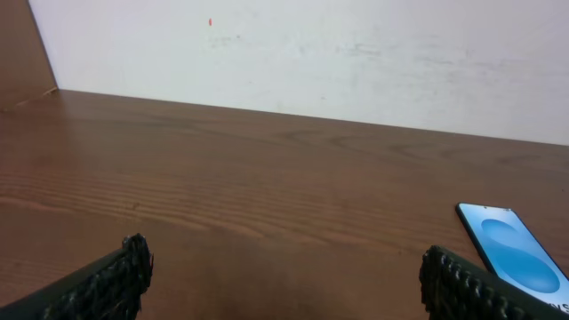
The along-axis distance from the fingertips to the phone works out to 159 millimeters.
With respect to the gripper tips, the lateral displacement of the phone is 248 millimeters to the right.
